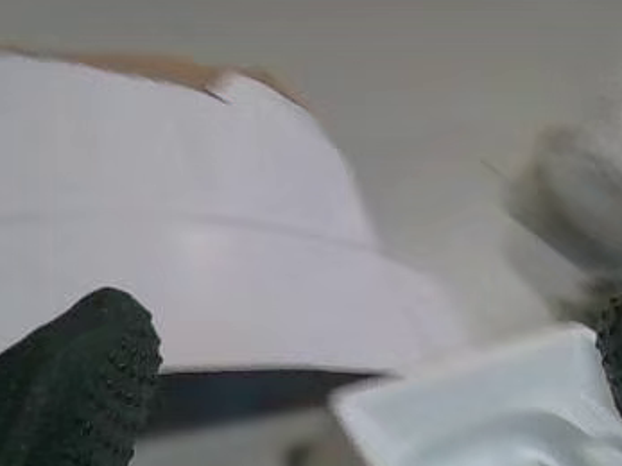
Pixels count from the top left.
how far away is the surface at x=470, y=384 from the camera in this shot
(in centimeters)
Approx. 21.2 cm.

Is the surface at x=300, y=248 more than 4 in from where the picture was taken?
Yes.

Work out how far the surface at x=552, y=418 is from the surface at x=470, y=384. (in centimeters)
Approx. 3.6 cm.

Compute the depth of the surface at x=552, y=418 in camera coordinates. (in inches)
Approx. 8.9 in.

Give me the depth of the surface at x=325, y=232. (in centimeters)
Approx. 25.1 cm.

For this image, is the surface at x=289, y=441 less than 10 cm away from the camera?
No.

